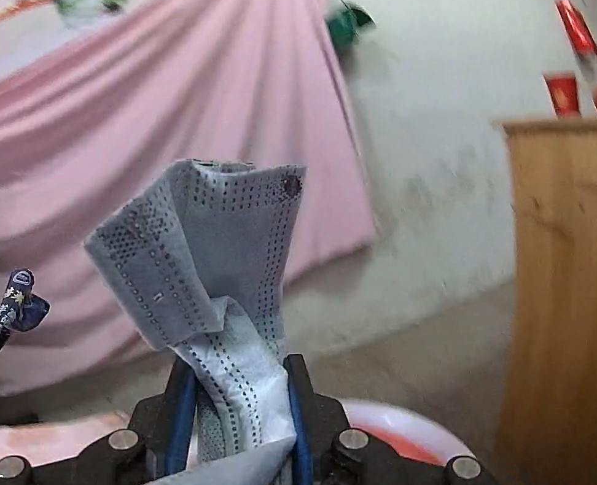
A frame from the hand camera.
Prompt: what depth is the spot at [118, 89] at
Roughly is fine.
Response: Close to 36 inches.

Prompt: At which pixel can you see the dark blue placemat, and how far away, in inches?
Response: I can't find the dark blue placemat in this picture.

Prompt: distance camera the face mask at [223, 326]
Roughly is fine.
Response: It's about 4 inches away.

